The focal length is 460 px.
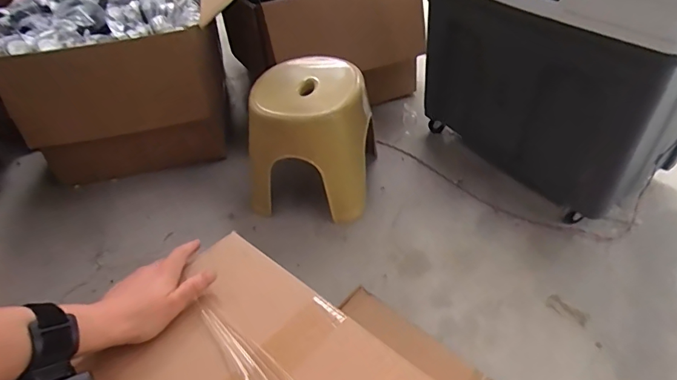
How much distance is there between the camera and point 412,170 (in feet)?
3.87

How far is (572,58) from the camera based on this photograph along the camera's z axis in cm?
83.1

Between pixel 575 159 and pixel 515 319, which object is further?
pixel 575 159

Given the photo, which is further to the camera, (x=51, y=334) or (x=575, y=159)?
(x=575, y=159)

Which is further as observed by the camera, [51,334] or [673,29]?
[673,29]

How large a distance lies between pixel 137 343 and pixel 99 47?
882mm

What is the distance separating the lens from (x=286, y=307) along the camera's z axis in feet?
1.51

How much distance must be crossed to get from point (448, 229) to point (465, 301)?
7.05 inches

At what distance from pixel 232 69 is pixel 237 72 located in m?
0.03

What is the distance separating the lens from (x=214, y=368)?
16.11 inches

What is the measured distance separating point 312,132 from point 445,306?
448 mm

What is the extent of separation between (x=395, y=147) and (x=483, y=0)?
437 mm

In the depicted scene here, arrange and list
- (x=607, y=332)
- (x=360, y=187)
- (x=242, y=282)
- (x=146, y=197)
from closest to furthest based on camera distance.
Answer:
(x=242, y=282) < (x=607, y=332) < (x=360, y=187) < (x=146, y=197)

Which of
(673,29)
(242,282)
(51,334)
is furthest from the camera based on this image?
(673,29)

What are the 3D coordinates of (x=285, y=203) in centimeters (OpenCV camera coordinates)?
(-12.9, 3.2, 110.7)

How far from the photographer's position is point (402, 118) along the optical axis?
4.732ft

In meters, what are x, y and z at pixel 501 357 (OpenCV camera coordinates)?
(0.285, 0.294, 0.798)

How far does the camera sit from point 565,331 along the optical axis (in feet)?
2.70

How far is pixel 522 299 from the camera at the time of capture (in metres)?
0.88

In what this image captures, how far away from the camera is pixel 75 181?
130.0 cm

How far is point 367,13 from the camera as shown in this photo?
132.6cm

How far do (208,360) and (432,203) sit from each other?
0.76 m

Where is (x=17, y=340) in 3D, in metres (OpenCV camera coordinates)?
(-0.246, 0.115, 0.349)
